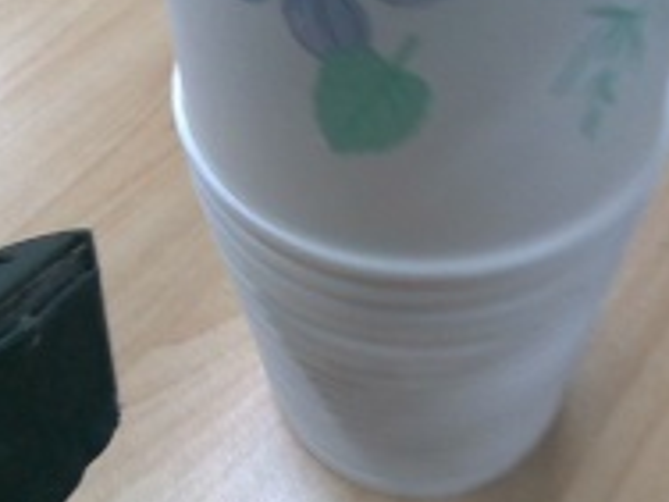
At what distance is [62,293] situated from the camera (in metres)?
0.086

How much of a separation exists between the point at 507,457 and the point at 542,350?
5.1cm

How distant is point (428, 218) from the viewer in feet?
0.289

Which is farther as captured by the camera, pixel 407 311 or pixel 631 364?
pixel 631 364

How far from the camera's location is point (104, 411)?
0.093m

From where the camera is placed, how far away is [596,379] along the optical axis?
18.5cm

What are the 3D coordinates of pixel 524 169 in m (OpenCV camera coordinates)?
(0.021, -0.009, 0.083)

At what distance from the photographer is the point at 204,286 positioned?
0.693ft

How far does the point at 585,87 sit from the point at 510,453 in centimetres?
10.8

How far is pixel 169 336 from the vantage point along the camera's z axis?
0.668 ft

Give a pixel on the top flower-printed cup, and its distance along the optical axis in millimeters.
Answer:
(428, 5), 68 millimeters

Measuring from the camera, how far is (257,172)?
0.313 feet

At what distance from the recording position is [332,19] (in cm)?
7.2

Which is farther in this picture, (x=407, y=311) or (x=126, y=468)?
(x=126, y=468)

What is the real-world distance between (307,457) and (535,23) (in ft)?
0.444

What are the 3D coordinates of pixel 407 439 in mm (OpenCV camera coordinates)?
(14, 35, 143)

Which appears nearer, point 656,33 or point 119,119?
point 656,33

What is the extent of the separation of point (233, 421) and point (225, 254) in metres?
0.077
